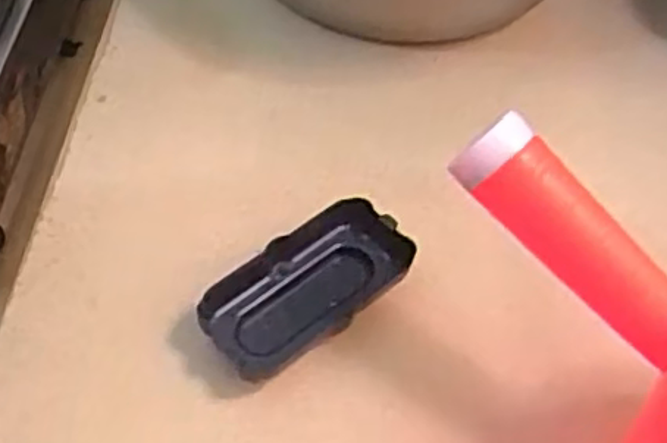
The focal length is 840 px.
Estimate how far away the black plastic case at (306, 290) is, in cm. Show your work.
Edges: (217, 350), (394, 220)
Actual span ~ 11.1 cm
Span in the image = sqrt((394 - 217)**2 + (350 - 220)**2) = 220 px
Distance = focal length * actual span / span in the image = 840 * 11.1 / 220 = 42.4 cm
